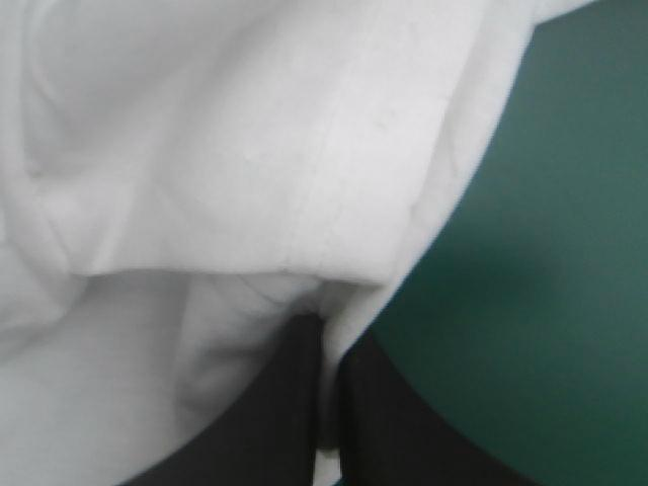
* **the surface at [422, 209] / the surface at [404, 243] distance (inches):** 0.3
* **Distance (the surface at [74, 170], the surface at [472, 375]) (inches):** 3.8
* **the surface at [457, 458] depth from viewpoint (inches):** 2.6
* **the surface at [457, 458] to the surface at [534, 192] dist (inches):** 2.2
* **the surface at [404, 243] z-depth (inches):** 4.1
* **the surface at [472, 375] range from camera (inches):** 4.5
* **the surface at [422, 209] distance to camera (inches):** 4.1
* **the surface at [74, 170] camera range (inches):** 4.2
